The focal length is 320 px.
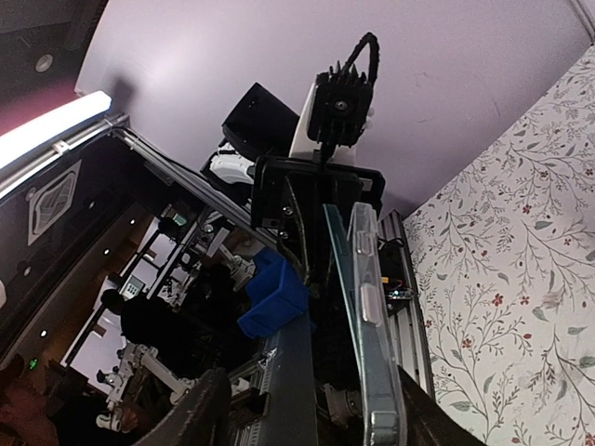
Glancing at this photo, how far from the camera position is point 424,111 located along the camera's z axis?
654 mm

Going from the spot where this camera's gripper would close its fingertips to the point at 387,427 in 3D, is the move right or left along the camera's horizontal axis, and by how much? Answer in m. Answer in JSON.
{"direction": "right", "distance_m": 0.020}

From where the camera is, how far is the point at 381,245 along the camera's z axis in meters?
0.71

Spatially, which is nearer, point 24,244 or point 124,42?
point 124,42

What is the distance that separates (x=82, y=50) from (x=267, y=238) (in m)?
2.66

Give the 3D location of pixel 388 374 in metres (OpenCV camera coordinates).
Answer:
(0.024, 0.041, 0.076)

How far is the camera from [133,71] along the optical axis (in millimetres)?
666

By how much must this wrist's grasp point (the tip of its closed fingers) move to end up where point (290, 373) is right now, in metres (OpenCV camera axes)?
(-0.022, 0.320, 0.625)

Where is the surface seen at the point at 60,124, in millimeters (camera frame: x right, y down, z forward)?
(-492, -199, 506)

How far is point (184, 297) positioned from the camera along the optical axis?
3.59 m

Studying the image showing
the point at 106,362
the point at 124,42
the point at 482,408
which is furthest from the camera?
the point at 106,362

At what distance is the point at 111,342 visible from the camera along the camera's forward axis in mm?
2778

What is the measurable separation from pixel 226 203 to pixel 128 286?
308.0 centimetres

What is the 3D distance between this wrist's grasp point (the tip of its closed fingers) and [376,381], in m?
0.03

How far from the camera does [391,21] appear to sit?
55.5cm

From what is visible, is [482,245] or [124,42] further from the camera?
[124,42]

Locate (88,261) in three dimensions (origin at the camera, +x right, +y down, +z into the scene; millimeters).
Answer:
(-3604, 690, 4588)

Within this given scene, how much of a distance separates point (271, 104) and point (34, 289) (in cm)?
514.6

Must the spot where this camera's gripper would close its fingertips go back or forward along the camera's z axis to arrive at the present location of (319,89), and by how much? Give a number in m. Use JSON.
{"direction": "forward", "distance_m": 0.085}

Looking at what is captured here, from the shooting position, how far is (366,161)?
741 mm

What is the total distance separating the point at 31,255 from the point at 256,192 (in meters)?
4.50

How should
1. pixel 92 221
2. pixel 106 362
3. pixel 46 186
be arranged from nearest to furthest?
pixel 106 362 → pixel 46 186 → pixel 92 221

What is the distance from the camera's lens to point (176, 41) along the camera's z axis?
0.62 metres

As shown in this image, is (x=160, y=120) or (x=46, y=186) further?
(x=46, y=186)

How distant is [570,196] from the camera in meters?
0.36

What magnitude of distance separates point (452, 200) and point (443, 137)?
16.7 centimetres

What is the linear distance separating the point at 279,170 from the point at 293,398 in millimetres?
600
